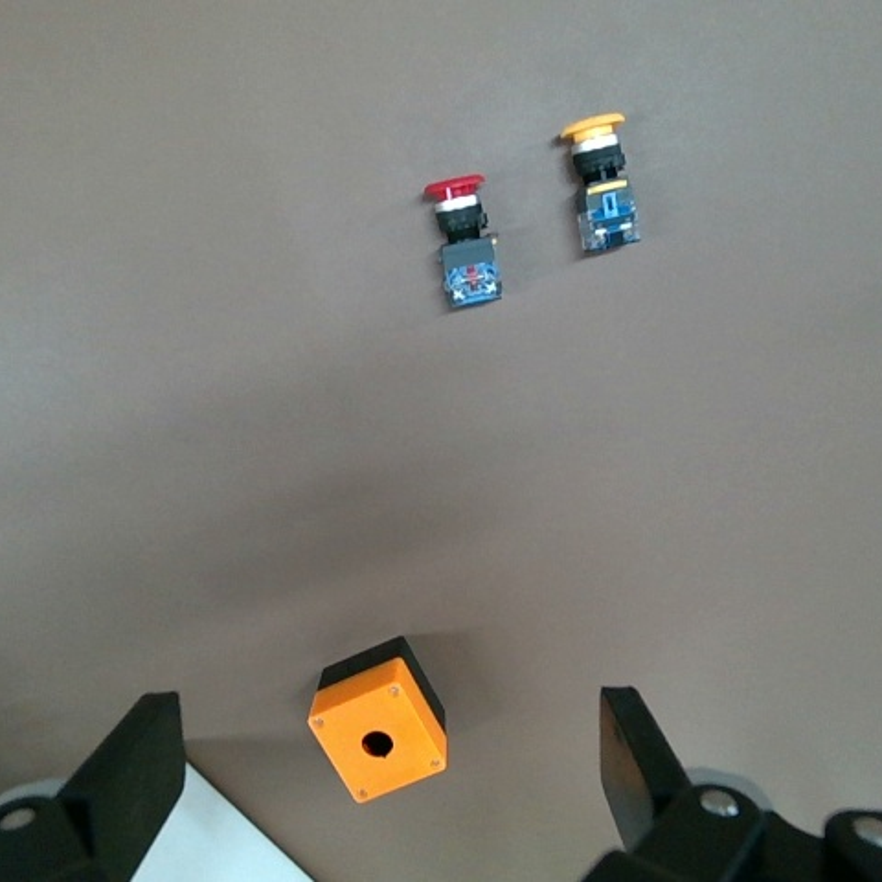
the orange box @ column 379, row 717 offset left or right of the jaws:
2.6 centimetres to the left
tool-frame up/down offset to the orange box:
16.4 centimetres down
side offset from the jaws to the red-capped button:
2.3 centimetres to the right
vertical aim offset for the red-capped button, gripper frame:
18.2 centimetres up
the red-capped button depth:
43.0 centimetres
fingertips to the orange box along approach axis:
30.6 centimetres
